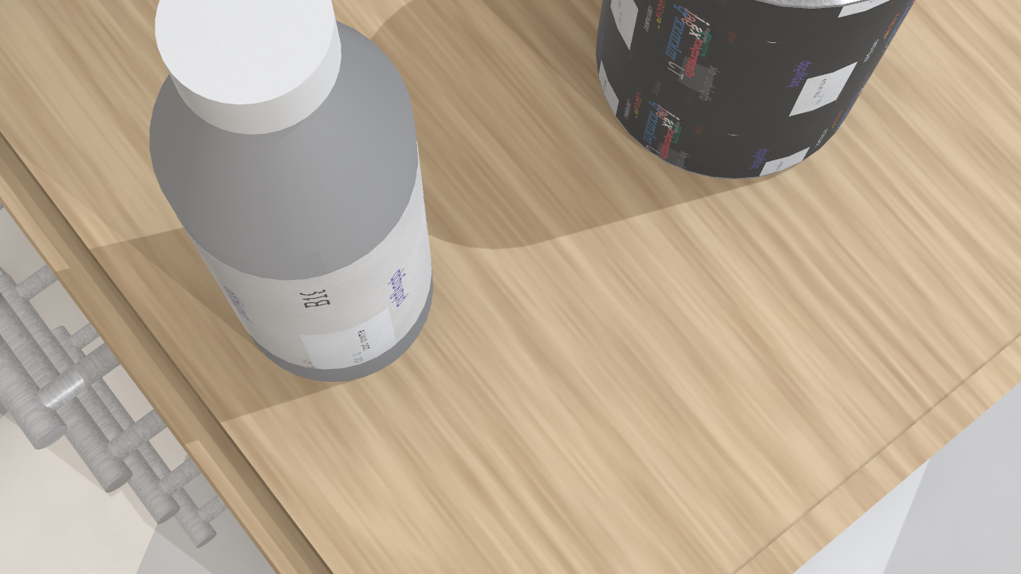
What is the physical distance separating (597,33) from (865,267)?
0.100m

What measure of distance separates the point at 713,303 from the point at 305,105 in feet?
0.574

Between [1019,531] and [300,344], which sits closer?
[300,344]

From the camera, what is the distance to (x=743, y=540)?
38.3cm

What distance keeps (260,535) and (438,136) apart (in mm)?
118

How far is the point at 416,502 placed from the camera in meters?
0.385

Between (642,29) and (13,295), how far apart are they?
14.12 inches

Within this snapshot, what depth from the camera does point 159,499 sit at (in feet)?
1.945

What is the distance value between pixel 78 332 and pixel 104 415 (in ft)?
0.359

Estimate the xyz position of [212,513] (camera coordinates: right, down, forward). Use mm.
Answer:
(-135, 103, 678)

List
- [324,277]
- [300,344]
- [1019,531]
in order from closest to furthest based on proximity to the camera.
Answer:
[324,277], [300,344], [1019,531]

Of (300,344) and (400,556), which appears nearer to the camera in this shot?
(300,344)

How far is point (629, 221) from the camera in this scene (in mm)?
407

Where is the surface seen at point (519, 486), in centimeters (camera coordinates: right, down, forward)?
(0.2, 5.2, 38.6)

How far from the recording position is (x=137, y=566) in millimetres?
719

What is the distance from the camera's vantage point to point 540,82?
419 millimetres

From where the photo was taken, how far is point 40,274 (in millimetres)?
620

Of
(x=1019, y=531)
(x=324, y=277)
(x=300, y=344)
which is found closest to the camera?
(x=324, y=277)

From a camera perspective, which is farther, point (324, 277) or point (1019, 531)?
point (1019, 531)

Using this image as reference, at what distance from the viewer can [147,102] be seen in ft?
1.362

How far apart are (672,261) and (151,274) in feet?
0.461

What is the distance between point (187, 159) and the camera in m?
0.277

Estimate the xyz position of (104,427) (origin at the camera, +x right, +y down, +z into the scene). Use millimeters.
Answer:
(-164, 57, 601)
